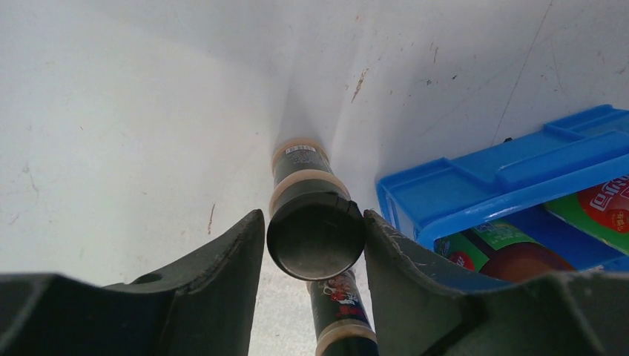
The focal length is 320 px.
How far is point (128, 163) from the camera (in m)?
0.212
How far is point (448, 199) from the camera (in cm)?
18.7
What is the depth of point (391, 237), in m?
0.104
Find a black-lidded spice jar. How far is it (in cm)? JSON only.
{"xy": [346, 335], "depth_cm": 18.4}
